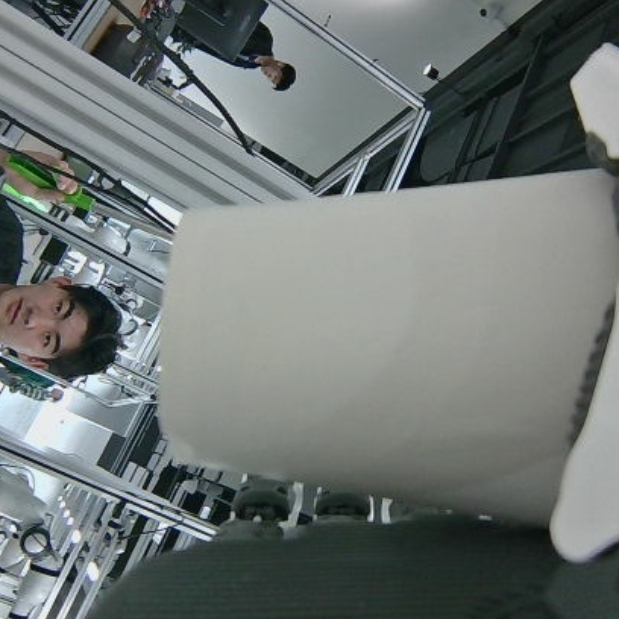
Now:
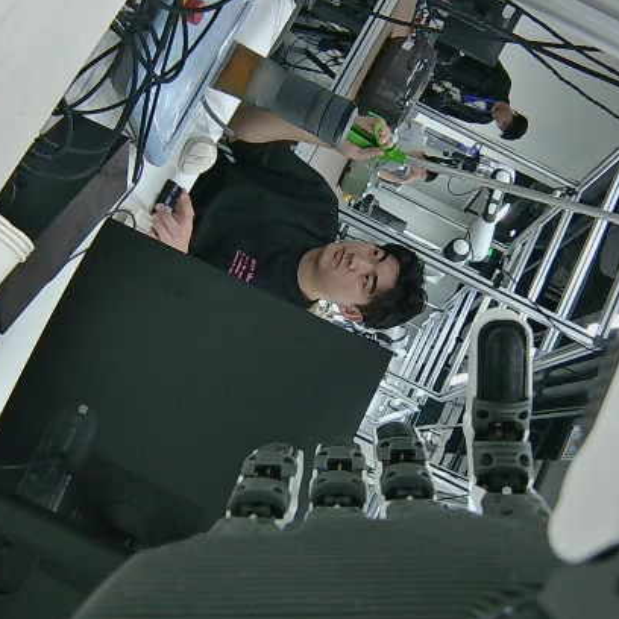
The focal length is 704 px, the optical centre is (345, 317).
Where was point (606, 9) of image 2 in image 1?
[217, 194]
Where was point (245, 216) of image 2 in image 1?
out of view
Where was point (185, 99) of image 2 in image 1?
out of view
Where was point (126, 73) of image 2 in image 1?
out of view
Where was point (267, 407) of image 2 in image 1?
out of view
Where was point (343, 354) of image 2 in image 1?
out of view
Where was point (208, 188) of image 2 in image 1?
out of view
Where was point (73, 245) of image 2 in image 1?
out of view
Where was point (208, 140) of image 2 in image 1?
out of view
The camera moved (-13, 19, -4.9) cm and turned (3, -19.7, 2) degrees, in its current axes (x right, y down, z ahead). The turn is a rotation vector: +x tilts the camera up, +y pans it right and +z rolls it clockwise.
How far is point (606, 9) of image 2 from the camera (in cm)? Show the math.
In image 1: (217, 194)
Lens distortion: small
With the camera's turn undone = (217, 194) rotated by (-3, 19.7, -2) degrees = (458, 233)
Shift in y = 233 - 9 = 224 px
Pixels from centre = 233 - 317 = -84 px
Depth = (focal length × move down - pixels from centre × move ahead) / shift = (704 × 19 - (-84) × (-4.9)) / 224 = (13376 - 411.6) / 224 = 12964.4 / 224 = 57.9 cm
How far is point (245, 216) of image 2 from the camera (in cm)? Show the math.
In image 1: out of view, so can't triangulate
Depth by eye ≈ 156.2 cm
